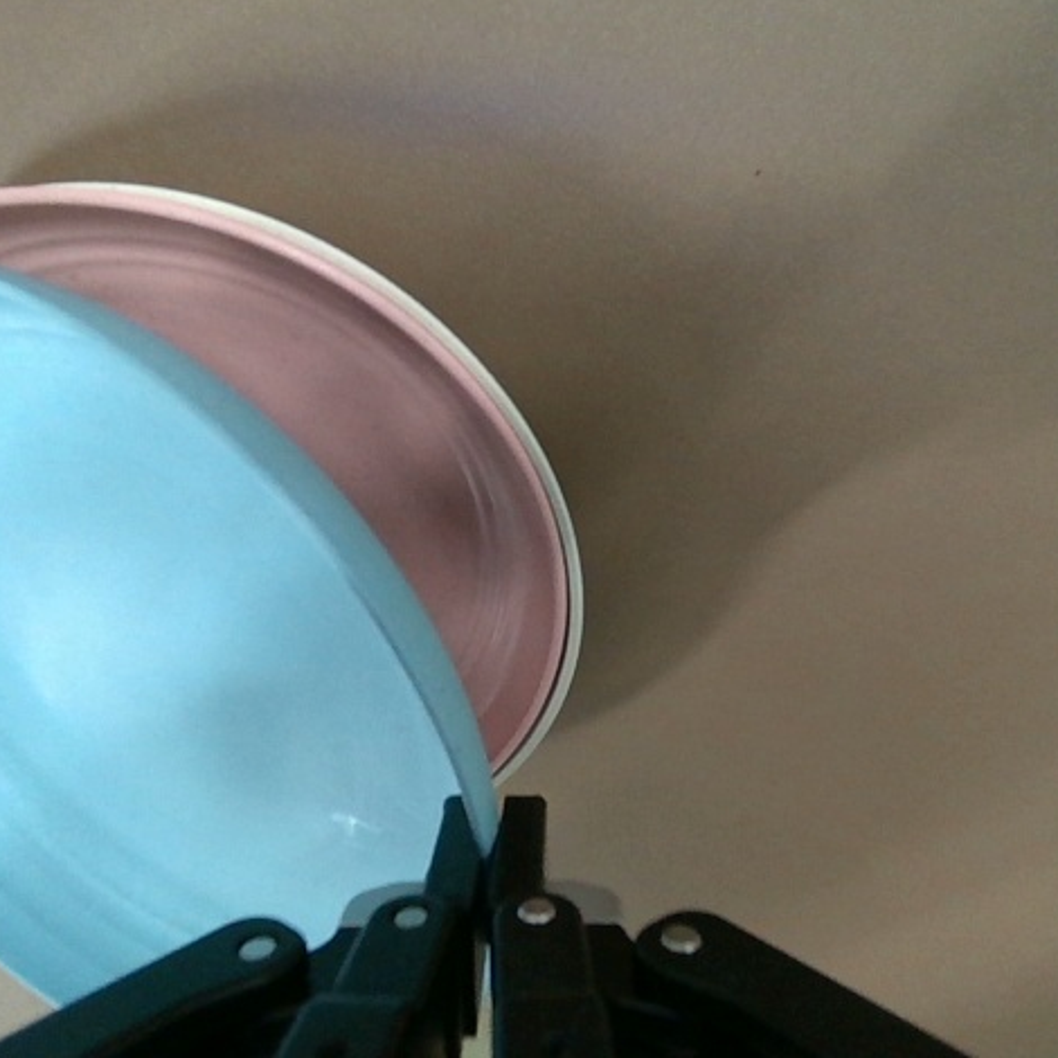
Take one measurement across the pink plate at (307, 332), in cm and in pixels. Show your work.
Actual span ≈ 14.6 cm
Opposite edges: (16, 187), (580, 636)
Span in pixels = √((580 − 16)² + (636 − 187)²) = 721 px
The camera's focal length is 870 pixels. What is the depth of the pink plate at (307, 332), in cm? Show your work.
Depth = focal length × actual span ÷ span in pixels = 870 × 14.6 ÷ 721 = 17.6 cm
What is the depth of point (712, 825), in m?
0.274
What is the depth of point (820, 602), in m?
0.232
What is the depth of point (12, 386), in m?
0.159
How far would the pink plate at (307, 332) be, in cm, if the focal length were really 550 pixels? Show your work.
Depth = focal length × actual span ÷ span in pixels = 550 × 14.6 ÷ 721 = 11.1 cm
